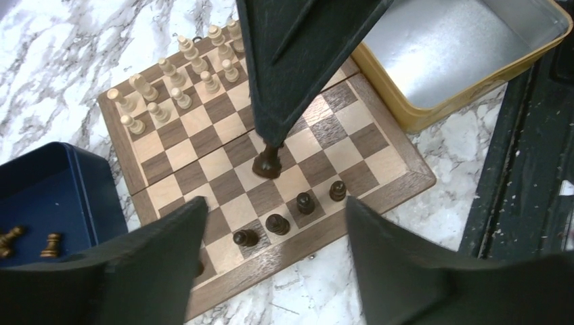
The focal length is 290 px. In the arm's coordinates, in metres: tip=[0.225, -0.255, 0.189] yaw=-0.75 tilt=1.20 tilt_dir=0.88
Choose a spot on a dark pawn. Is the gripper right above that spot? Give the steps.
Dark pawn: pixel (277, 226)
Going straight down, the gripper lands at: (302, 232)
Gap right in the image ≈ -0.020 m
Gap up in the image ≈ 0.004 m
Image right, in the arm's axes = (cos(yaw), sin(yaw)) = (cos(-0.75), sin(-0.75)) = (0.732, -0.682)
Image up, in the arm's axes = (-sin(yaw), cos(yaw)) = (0.682, 0.732)
Move = gap right × image right + gap up × image up = -0.020 × (0.732, -0.682) + 0.004 × (0.682, 0.732) = (-0.012, 0.017) m
New position = tip + move = (0.225, -0.255) + (-0.012, 0.017) = (0.213, -0.238) m
Distance to move = √((-0.012)² + 0.017²) = 0.021 m
Lined up (within 0.02 m)? 0.021 ≥ 0.02, so no
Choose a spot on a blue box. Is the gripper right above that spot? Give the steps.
Blue box: pixel (58, 194)
Going straight down, the gripper lands at: (302, 232)
Gap right in the image ≈ -0.301 m
Gap up in the image ≈ 0.052 m
Image right, in the arm's axes = (cos(yaw), sin(yaw)) = (cos(-0.75), sin(-0.75)) = (0.732, -0.682)
Image up, in the arm's axes = (-sin(yaw), cos(yaw)) = (0.682, 0.732)
Move = gap right × image right + gap up × image up = -0.301 × (0.732, -0.682) + 0.052 × (0.682, 0.732) = (-0.185, 0.243) m
New position = tip + move = (0.225, -0.255) + (-0.185, 0.243) = (0.040, -0.012) m
Distance to move = √((-0.185)² + 0.243²) = 0.305 m
Lined up (within 0.02 m)? 0.305 ≥ 0.02, so no
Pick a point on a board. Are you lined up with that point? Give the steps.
Board: pixel (347, 143)
Going straight down, the gripper lands at: (302, 232)
Gap right in the image ≈ 0.049 m
Gap up in the image ≈ 0.090 m
Image right, in the arm's axes = (cos(yaw), sin(yaw)) = (cos(-0.75), sin(-0.75)) = (0.732, -0.682)
Image up, in the arm's axes = (-sin(yaw), cos(yaw)) = (0.682, 0.732)
Move = gap right × image right + gap up × image up = 0.049 × (0.732, -0.682) + 0.090 × (0.682, 0.732) = (0.097, 0.032) m
New position = tip + move = (0.225, -0.255) + (0.097, 0.032) = (0.322, -0.223) m
Distance to move = √(0.097² + 0.032²) = 0.102 m
Lined up (within 0.02 m)? 0.102 ≥ 0.02, so no
